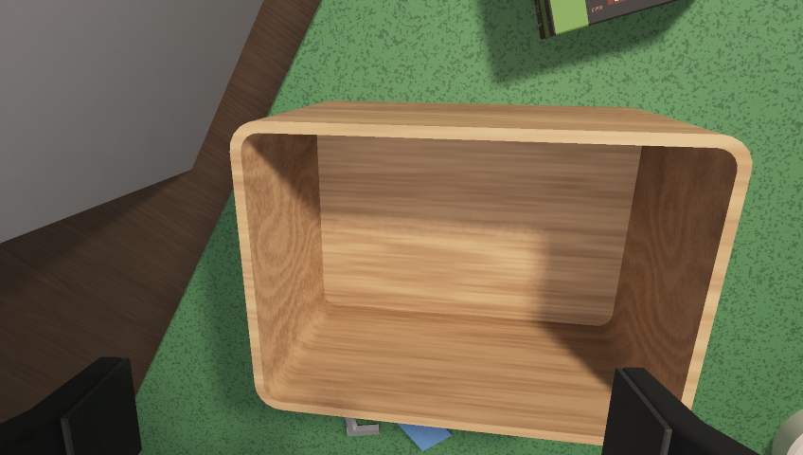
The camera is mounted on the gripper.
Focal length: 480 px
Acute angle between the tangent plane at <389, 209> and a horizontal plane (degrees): 0
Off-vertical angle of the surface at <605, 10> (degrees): 90
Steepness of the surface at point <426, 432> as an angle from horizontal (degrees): 0
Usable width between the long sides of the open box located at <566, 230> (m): 0.158
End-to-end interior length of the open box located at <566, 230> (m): 0.227
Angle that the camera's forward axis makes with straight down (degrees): 21
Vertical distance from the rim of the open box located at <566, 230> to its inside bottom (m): 0.121
